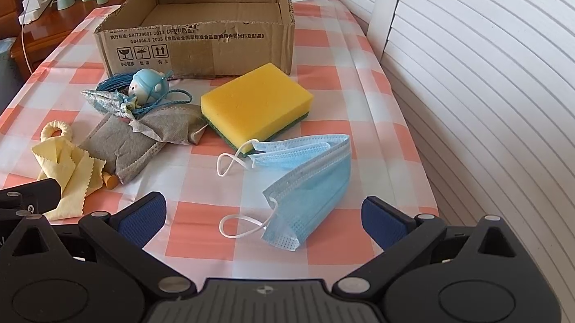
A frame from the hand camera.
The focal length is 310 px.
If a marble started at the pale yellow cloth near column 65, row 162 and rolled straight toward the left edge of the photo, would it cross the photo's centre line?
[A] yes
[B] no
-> B
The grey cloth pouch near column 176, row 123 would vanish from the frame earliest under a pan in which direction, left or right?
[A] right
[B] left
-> A
